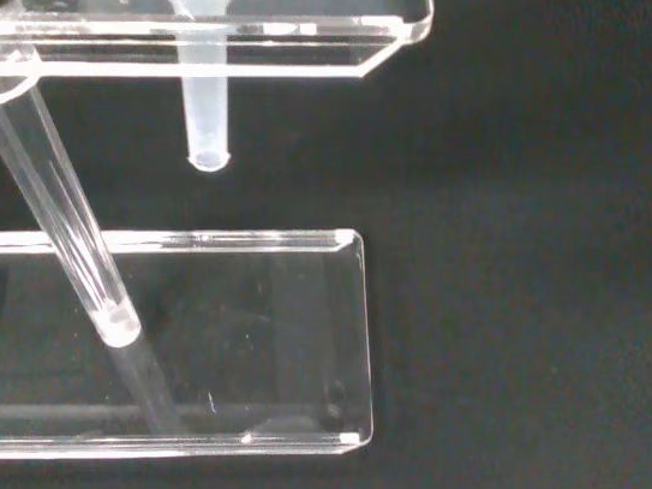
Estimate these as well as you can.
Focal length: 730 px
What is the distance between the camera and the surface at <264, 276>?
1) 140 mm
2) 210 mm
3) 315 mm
3)
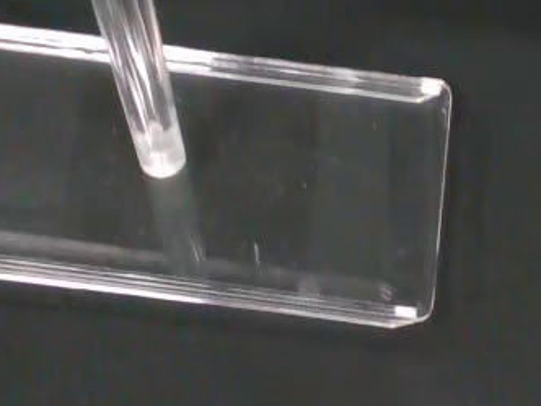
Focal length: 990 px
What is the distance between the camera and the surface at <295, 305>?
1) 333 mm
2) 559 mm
1)
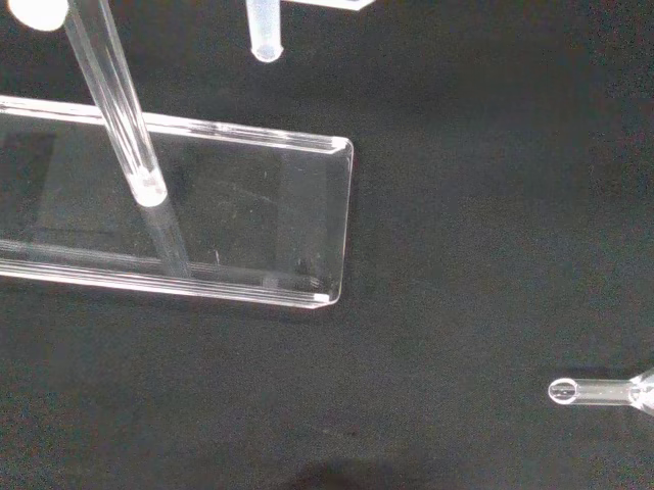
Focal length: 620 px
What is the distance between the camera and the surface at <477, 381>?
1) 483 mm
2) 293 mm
2)
